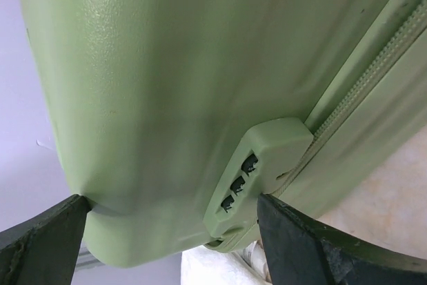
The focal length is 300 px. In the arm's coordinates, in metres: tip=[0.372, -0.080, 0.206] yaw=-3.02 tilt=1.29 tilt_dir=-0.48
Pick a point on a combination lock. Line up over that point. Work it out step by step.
Combination lock: at (249, 174)
Spot straight below the gripper: (171, 202)
Offset right in the picture ≈ 0.021 m
Offset up in the picture ≈ 0.019 m
Picture right, in the arm's axes = (cos(yaw), sin(yaw)) = (cos(-3.02), sin(-3.02)) = (-0.993, -0.121)
Picture up, in the arm's axes = (-sin(yaw), cos(yaw)) = (0.121, -0.993)
Move = offset right × picture right + offset up × picture up = 0.021 × (-0.993, -0.121) + 0.019 × (0.121, -0.993) = (-0.019, -0.021) m
Target = tip + move = (0.372, -0.080) + (-0.019, -0.021) = (0.353, -0.101) m
Length of the move = √((-0.019)² + (-0.021)²) = 0.028 m
Lined up before the move (within 0.02 m)? 0.028 ≥ 0.02, so no
